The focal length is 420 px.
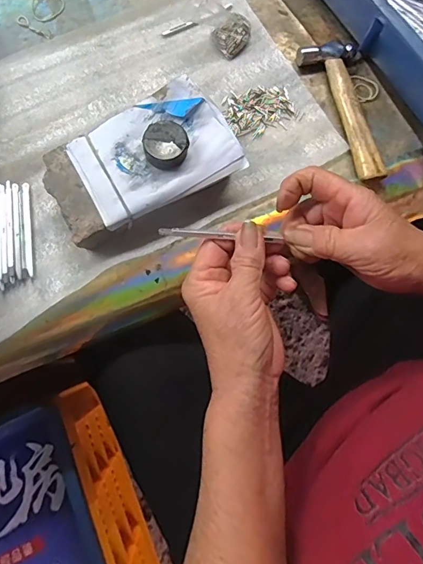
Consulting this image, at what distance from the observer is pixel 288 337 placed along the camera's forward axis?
919 mm

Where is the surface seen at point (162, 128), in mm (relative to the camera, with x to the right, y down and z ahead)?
(-43, -138, 335)

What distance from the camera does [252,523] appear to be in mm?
298

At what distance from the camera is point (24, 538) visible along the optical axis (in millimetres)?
602

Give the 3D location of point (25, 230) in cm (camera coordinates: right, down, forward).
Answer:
(-17.3, -5.7, 37.7)

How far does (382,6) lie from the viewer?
1.133 feet

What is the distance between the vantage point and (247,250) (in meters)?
0.305

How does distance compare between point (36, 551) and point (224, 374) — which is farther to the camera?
point (36, 551)

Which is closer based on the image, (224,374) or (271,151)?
(224,374)

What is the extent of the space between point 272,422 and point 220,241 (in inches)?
4.68

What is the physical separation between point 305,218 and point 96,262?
0.182 meters

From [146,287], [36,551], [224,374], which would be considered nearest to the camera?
[224,374]

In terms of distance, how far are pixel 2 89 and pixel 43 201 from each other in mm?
127

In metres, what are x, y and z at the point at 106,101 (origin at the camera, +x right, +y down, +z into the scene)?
(-0.108, -0.190, 0.385)

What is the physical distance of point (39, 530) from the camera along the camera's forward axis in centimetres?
60.3

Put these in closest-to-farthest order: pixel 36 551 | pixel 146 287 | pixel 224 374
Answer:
pixel 224 374
pixel 146 287
pixel 36 551

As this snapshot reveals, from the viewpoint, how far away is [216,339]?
0.299 m

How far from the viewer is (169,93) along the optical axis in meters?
0.354

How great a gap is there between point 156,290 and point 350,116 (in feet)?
0.823

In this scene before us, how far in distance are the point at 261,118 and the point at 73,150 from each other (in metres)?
0.192

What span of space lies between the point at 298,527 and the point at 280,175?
25.7 cm

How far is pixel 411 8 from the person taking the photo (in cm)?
38.4
